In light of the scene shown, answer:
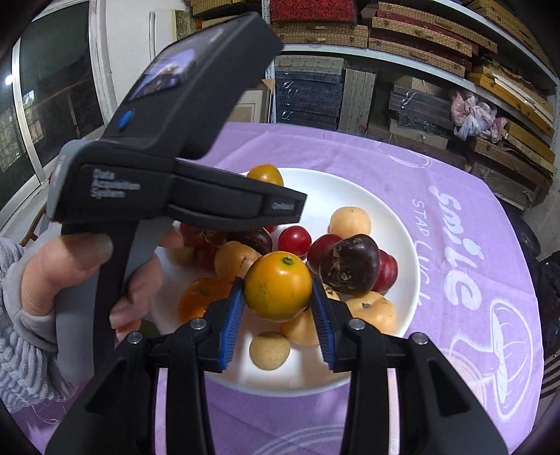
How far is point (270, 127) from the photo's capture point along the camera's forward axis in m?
0.532

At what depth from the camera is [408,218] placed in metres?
0.261

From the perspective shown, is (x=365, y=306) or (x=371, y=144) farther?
(x=371, y=144)

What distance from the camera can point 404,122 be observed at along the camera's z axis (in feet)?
2.887

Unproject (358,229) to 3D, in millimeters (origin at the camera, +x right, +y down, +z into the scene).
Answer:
(80, -2, 200)

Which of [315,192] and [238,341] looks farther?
[315,192]

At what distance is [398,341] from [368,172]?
0.338m

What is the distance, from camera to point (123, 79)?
789 millimetres

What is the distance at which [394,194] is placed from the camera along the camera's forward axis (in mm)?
302

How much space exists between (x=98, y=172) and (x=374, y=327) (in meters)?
0.106

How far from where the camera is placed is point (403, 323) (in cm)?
12.9

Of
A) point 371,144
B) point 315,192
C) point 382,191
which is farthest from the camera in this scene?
point 371,144

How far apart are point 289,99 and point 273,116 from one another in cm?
14.3

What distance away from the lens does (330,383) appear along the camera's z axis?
10.4cm

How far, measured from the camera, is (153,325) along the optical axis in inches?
6.40

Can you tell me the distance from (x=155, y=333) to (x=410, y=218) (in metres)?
0.335

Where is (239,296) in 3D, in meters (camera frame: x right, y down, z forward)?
(-0.019, 0.034, 0.105)
